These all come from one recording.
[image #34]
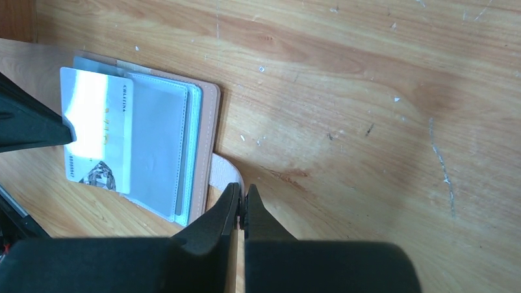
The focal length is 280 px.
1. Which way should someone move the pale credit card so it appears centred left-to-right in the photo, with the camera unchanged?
right
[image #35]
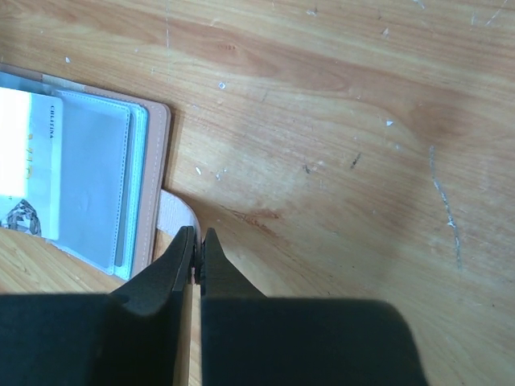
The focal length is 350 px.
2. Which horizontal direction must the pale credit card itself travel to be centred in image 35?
right
